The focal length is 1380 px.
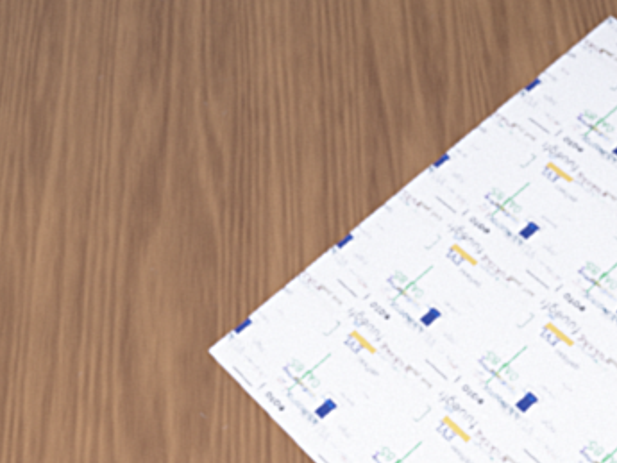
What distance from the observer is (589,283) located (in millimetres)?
687

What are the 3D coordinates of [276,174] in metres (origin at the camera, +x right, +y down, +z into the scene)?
(-0.018, -0.032, 0.775)

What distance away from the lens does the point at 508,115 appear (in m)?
0.76

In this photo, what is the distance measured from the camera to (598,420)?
64.4 cm

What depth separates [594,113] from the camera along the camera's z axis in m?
0.74

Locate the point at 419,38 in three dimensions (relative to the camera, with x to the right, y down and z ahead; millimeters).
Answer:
(65, -113, 807)

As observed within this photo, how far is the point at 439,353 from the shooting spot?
2.250 feet

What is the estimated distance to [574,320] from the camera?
677 millimetres

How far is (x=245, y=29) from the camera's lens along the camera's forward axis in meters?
0.84

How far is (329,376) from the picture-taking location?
694 millimetres

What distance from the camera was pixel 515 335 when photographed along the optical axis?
681 millimetres
